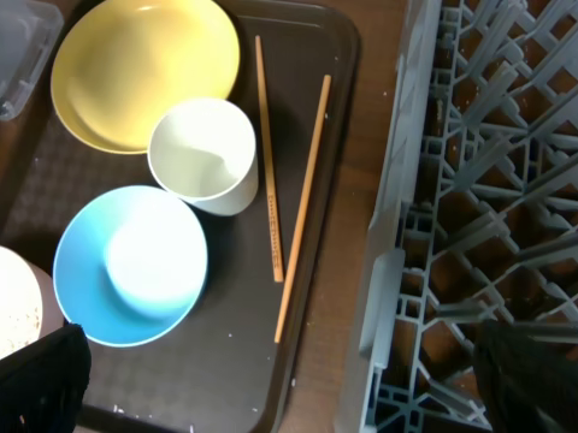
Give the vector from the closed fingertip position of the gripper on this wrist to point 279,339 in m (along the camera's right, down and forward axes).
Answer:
(-0.003, 0.063, 0.213)

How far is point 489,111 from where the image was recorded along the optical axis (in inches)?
12.08

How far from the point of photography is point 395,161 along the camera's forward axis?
260 mm

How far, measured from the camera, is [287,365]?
30.3 cm

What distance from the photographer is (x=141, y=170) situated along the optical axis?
35.6 cm

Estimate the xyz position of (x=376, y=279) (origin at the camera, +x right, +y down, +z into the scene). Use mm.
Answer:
(52, 37, 234)

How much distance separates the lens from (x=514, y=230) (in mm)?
313

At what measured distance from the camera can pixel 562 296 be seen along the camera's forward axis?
0.28m

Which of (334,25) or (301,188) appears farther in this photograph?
(334,25)

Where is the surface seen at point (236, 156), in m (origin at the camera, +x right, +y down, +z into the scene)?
(-0.047, -0.053, 0.345)

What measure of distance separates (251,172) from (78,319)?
0.17 m

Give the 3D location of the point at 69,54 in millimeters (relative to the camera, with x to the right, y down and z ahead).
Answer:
(-218, -160, 375)

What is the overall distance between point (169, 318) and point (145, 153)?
0.485 feet

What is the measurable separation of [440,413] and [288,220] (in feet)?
0.59

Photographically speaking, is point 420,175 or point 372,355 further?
point 420,175

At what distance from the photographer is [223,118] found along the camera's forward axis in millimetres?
290

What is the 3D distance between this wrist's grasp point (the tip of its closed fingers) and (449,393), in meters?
0.21

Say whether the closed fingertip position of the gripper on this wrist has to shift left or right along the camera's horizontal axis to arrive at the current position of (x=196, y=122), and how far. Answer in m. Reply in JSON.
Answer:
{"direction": "left", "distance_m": 0.066}

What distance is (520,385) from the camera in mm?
80

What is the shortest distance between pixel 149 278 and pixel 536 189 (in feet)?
1.03

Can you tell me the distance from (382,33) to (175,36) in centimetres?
20.5

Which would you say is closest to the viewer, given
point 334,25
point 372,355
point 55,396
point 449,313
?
point 55,396

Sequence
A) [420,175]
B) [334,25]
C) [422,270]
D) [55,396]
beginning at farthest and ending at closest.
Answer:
[334,25] > [420,175] > [422,270] > [55,396]

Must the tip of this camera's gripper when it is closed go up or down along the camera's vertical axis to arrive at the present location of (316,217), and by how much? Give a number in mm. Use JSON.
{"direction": "up", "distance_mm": 34}

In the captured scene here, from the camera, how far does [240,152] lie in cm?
33.6

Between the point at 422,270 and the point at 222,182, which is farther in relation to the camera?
the point at 222,182

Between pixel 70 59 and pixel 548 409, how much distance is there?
44.5cm
